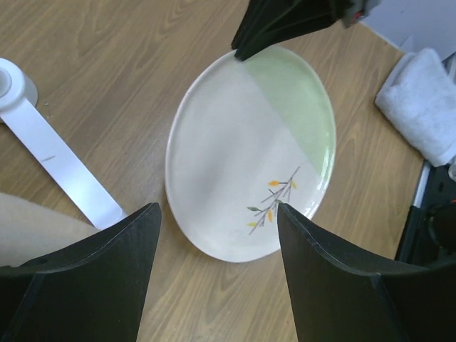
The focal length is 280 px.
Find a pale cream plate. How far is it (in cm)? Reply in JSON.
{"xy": [252, 140], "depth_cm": 26.3}
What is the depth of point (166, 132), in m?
0.32
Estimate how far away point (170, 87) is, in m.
0.34
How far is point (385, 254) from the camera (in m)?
0.36
